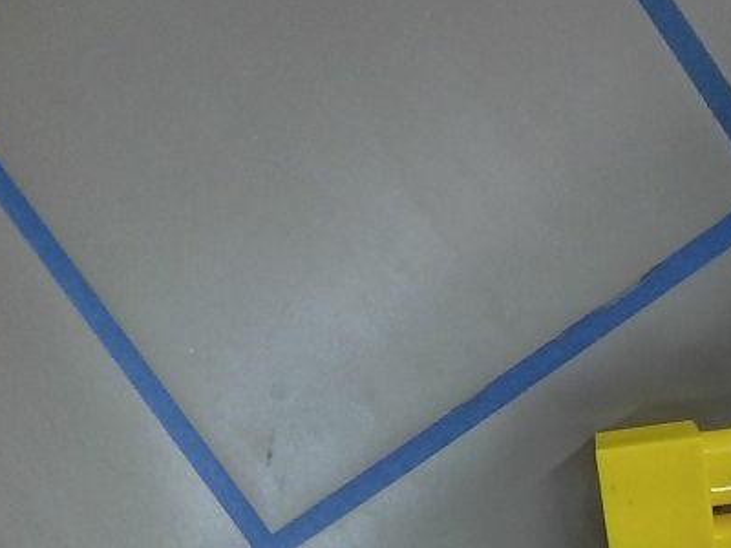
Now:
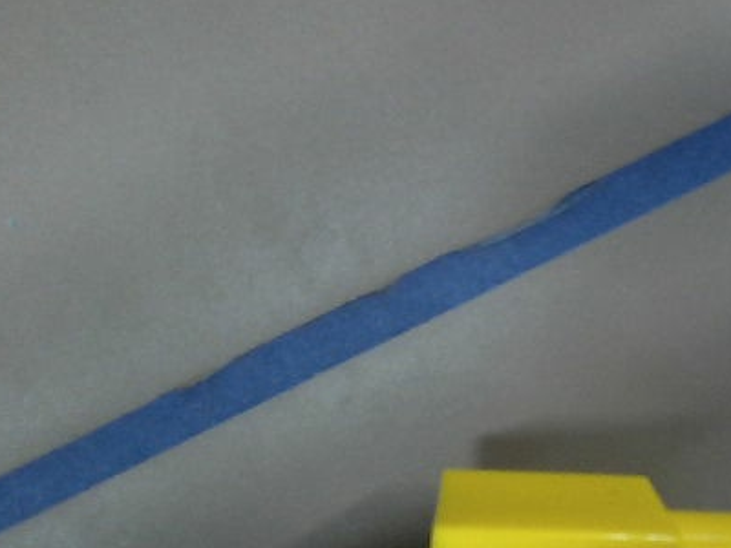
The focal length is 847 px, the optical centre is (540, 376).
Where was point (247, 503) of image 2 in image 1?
[502, 460]
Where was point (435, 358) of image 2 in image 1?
[589, 370]
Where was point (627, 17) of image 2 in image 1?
[662, 178]
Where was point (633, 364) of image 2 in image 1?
[695, 357]
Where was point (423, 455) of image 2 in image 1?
[589, 422]
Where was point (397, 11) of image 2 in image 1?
[545, 197]
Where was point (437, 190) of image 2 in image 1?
[577, 283]
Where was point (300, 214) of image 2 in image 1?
[510, 306]
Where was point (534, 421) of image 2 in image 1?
[646, 395]
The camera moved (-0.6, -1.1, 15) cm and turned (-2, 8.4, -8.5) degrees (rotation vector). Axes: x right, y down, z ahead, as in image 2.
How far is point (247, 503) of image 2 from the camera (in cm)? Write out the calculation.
Same point in image 1: (502, 460)
Lens distortion: small
Corrected for the turn = (502, 460) rotated by (2, -8.4, 8.5) degrees = (366, 416)
Parallax in x = 366 − 247 = 119 px
Pixels from centre = 366 − 540 = -174 px
Depth = (focal length × move right − pixels from centre × move ahead) / parallax = (847 × (-0.6) − (-174) × 15) / 119 = (-508.2 − (-2610)) / 119 = 2101.8 / 119 = 17.7 cm
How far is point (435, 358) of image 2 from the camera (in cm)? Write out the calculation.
Same point in image 1: (589, 370)
Lens distortion: small
Corrected for the turn = (589, 370) rotated by (2, -8.4, 8.5) degrees = (468, 339)
Parallax in x = 468 − 435 = 33 px
Pixels from centre = 468 − 540 = -72 px
Depth = (focal length × move right − pixels from centre × move ahead) / parallax = (847 × (-0.6) − (-72) × 15) / 33 = (-508.2 − (-1080)) / 33 = 571.8 / 33 = 17.3 cm
